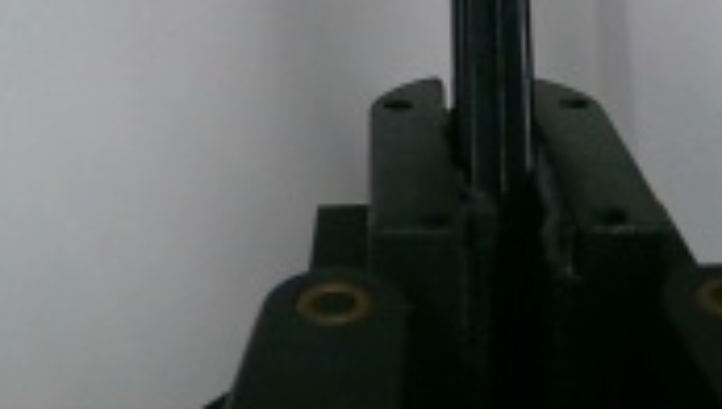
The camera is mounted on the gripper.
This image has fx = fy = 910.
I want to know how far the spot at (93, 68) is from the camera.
0.121 meters.
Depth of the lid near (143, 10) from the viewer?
0.123 meters.
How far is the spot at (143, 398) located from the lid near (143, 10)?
0.051 meters.
